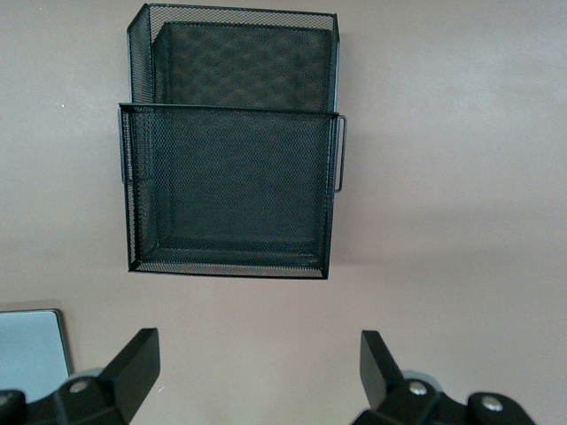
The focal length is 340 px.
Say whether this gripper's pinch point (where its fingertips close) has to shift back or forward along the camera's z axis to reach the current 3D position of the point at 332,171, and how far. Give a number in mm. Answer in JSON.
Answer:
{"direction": "forward", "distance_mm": 250}

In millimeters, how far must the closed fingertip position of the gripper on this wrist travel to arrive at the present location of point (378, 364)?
62

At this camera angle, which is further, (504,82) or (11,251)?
(11,251)

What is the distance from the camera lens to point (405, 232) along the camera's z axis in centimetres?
56.5

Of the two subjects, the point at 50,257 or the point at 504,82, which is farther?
the point at 50,257

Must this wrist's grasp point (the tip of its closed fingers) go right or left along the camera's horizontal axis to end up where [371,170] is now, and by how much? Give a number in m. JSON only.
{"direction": "right", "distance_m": 0.147}

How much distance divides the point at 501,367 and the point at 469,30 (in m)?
0.574

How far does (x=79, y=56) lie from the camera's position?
50.9 cm

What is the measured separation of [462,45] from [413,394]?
0.559m

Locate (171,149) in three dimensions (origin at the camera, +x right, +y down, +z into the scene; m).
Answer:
(-0.169, -0.096, 0.505)

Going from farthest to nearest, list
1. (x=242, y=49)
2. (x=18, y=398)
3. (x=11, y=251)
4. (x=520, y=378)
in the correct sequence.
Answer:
1. (x=520, y=378)
2. (x=11, y=251)
3. (x=242, y=49)
4. (x=18, y=398)

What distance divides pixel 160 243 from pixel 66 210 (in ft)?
0.589

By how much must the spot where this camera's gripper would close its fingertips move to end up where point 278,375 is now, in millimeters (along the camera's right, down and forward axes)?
(-2, 233, 453)

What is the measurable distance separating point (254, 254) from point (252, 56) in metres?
0.296

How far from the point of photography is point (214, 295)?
1.921 ft

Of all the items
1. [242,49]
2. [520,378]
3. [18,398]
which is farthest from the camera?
[520,378]

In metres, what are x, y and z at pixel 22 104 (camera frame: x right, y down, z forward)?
(-0.404, -0.169, 0.521)

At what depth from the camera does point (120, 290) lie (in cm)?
58.3

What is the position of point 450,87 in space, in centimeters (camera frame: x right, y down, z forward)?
(25.2, -19.4, 52.2)

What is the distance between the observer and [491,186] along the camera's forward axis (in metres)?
0.552

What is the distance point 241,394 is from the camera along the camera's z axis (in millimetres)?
624

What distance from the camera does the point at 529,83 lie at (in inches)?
20.52

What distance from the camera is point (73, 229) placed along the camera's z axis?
0.561 m

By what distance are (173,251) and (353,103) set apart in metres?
0.349

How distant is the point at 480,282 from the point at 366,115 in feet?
1.132

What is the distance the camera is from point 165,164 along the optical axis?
1.657 ft

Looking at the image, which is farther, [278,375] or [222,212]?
[278,375]
